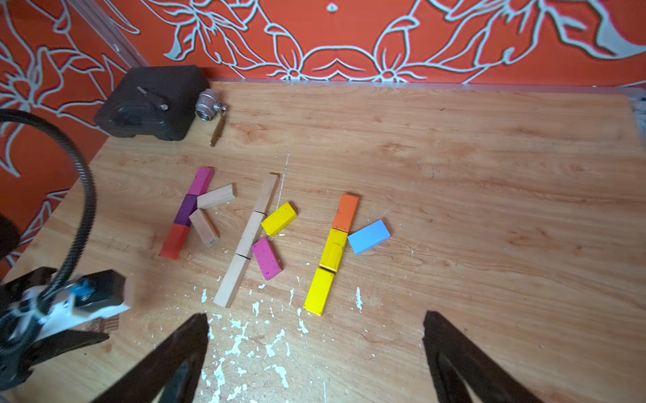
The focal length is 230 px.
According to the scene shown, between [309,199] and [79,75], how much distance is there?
68.3cm

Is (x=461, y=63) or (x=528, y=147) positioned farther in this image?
(x=461, y=63)

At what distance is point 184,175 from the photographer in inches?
20.02

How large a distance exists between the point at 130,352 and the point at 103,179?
40.2 centimetres

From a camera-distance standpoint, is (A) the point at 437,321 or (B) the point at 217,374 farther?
(B) the point at 217,374

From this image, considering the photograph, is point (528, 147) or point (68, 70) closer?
point (528, 147)

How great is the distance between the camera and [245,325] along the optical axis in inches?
13.72

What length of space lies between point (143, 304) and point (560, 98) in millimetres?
821

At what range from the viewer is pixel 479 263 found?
32.3 centimetres

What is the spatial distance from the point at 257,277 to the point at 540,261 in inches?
16.30

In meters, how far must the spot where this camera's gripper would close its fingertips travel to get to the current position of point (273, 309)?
0.288

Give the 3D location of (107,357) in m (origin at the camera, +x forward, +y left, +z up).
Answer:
(0.367, 0.339, -0.245)

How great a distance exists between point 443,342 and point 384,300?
0.871ft

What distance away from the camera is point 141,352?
361mm

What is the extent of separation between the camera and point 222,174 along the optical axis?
488 mm

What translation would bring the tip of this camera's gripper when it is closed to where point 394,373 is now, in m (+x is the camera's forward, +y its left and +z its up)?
(0.194, -0.100, -0.162)

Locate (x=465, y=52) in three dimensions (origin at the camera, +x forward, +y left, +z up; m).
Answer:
(0.436, -0.288, 0.260)

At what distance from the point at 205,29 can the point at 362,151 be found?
47.5 centimetres

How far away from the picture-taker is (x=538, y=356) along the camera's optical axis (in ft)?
0.886

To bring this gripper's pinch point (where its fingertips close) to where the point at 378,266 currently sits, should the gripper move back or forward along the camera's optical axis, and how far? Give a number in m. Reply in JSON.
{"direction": "forward", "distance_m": 0.253}

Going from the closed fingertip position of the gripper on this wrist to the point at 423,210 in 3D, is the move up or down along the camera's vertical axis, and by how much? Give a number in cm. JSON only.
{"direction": "up", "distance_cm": 3.0}

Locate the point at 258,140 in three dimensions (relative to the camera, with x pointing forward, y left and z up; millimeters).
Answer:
(511, 131, 119)

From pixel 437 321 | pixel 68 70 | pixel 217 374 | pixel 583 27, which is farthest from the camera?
pixel 68 70

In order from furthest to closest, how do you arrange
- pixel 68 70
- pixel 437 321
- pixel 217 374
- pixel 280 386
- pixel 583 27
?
1. pixel 68 70
2. pixel 583 27
3. pixel 217 374
4. pixel 280 386
5. pixel 437 321

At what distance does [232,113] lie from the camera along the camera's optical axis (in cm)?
56.6

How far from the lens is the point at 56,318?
0.258 meters

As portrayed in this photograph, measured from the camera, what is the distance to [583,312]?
0.916 feet
